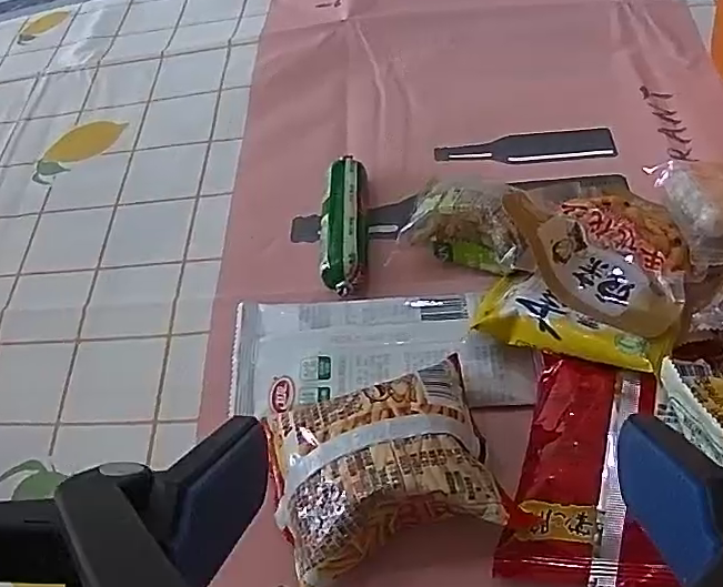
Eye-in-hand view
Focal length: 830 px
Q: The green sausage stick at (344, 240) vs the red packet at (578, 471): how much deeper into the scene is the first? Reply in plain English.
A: By about 9.0 centimeters.
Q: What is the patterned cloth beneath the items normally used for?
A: It is normally used to cover and protect the surface of a table.
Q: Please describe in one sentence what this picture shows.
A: A gripper is positioned above assorted packaged food items lying on a pink and white checked covering decorated with fruit and bottle designs.
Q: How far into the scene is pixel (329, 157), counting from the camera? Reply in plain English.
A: It's roughly 46.1 centimeters from the lens.
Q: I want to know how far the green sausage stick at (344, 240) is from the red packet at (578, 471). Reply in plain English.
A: About 15.5 centimeters, straight-line.
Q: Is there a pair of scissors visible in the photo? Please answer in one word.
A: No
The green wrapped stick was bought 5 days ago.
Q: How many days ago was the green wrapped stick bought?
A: The green wrapped stick was bought 5 days ago.
